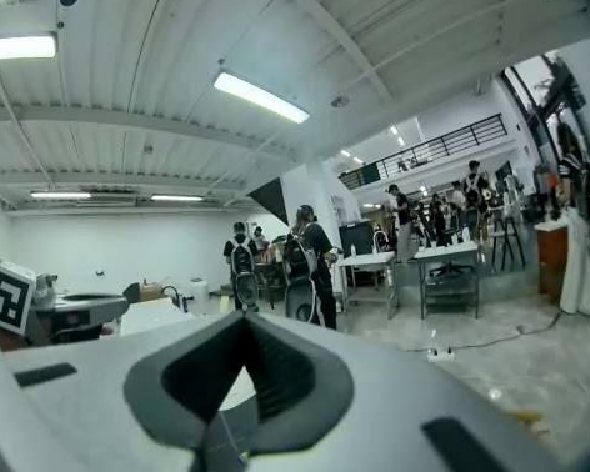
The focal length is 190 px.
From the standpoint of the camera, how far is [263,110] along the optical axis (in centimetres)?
201.7

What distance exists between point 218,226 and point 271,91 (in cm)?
408.1

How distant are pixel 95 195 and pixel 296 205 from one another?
398.4cm

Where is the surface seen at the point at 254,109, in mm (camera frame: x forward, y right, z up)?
(1949, -429, 1532)

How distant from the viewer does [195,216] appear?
443.3 cm

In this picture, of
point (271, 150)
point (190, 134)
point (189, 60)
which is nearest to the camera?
point (189, 60)

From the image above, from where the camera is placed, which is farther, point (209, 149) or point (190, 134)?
point (209, 149)

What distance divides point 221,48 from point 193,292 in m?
4.71

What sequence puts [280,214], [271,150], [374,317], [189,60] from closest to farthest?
[189,60], [374,317], [271,150], [280,214]

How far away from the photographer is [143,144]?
1835 millimetres

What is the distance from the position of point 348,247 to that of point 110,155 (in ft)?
12.97

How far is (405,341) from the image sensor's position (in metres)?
1.73

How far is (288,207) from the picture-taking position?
3.74 metres

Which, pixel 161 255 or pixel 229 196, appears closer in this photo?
pixel 161 255

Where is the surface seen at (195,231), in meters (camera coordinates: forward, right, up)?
(4.417, -2.552, 0.087)

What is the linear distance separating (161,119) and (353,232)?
3.11m

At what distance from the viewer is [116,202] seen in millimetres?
2772

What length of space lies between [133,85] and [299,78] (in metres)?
1.68

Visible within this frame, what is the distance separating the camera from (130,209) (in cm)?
310.0

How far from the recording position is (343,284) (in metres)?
2.77

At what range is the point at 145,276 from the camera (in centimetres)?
347.8

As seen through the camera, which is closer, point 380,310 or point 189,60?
point 189,60

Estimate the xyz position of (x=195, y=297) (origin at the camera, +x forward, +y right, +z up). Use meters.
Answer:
(4.083, -2.353, -1.571)
